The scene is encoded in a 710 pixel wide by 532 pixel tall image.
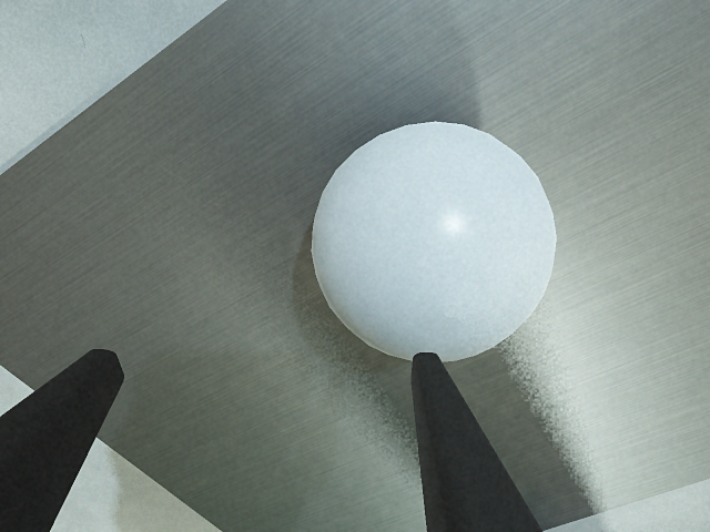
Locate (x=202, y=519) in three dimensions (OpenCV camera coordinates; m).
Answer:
(-0.088, 0.146, 0.250)

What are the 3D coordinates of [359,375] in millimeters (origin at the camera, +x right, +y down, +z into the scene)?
(2, 49, 194)

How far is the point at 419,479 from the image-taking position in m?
0.230

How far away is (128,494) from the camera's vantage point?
23.8 cm

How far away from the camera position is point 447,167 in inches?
3.73

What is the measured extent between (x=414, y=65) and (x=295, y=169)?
5.0cm

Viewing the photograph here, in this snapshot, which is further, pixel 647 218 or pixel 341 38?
pixel 647 218

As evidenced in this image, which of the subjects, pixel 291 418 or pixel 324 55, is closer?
pixel 324 55

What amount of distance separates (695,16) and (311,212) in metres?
0.130

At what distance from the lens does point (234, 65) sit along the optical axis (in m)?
0.132

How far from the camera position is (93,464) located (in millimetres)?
225

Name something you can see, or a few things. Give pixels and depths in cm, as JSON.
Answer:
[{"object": "ball", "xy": [434, 242], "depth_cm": 9.1}]

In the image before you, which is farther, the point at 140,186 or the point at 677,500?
the point at 677,500

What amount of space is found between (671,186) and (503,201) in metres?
0.099

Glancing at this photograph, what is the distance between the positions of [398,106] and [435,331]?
7.7cm

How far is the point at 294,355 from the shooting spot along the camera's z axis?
0.188 m

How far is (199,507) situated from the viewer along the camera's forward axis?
241 millimetres

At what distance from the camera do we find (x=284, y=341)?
0.184m
